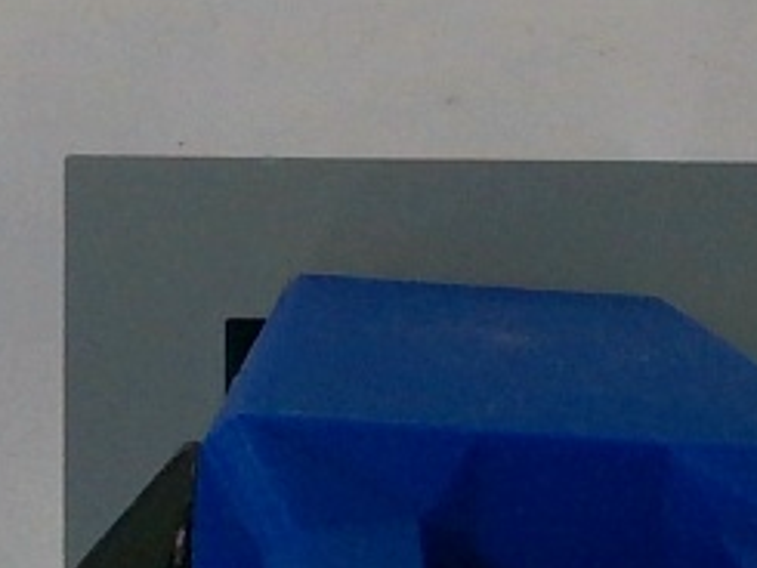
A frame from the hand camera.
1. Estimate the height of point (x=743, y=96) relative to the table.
Approximately 0.0 cm.
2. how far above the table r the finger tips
Approximately 12.3 cm.
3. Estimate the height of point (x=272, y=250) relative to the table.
Approximately 8.2 cm.
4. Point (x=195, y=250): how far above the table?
Approximately 8.2 cm.
